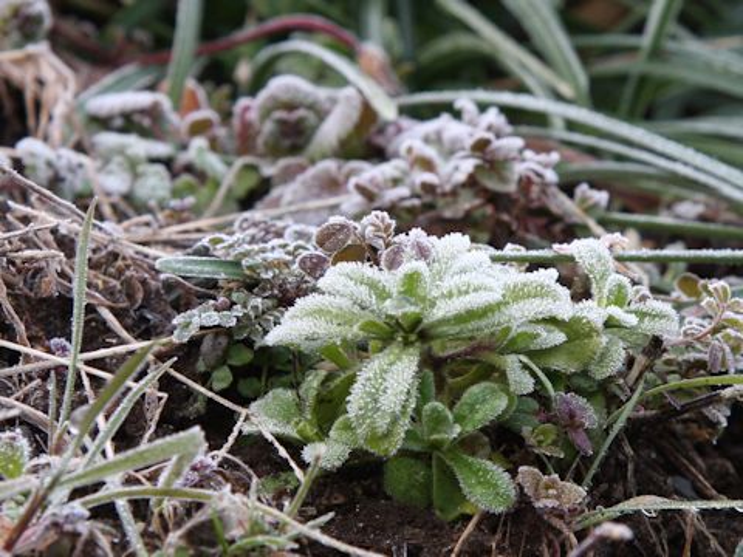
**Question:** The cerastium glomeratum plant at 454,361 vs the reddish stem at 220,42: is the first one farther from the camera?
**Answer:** No

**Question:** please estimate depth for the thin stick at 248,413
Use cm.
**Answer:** The thin stick at 248,413 sits 23.2cm from the camera.

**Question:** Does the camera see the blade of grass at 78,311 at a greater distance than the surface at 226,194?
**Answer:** No

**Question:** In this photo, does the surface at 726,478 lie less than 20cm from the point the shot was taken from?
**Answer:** No

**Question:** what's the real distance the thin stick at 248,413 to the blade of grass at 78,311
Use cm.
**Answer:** The distance separating the thin stick at 248,413 and the blade of grass at 78,311 is roughly 3.5cm.

